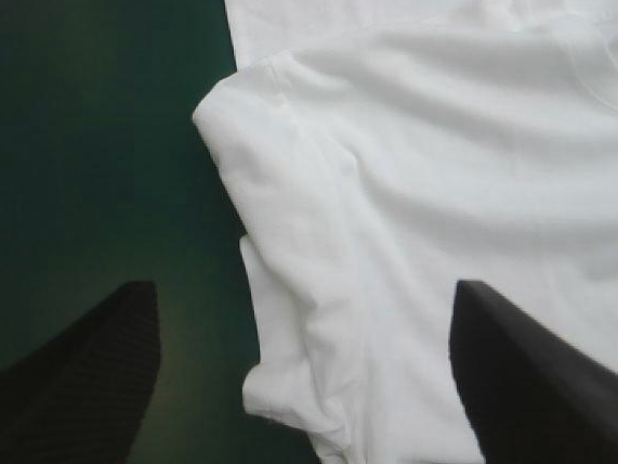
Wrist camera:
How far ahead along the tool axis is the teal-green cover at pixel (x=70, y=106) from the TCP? ~0.239 meters
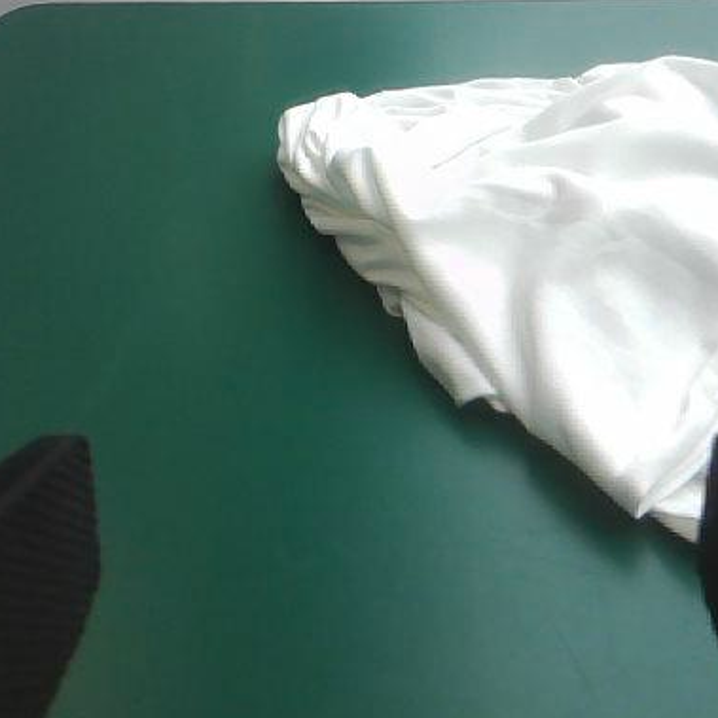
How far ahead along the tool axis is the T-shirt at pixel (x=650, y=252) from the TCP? ~0.252 meters
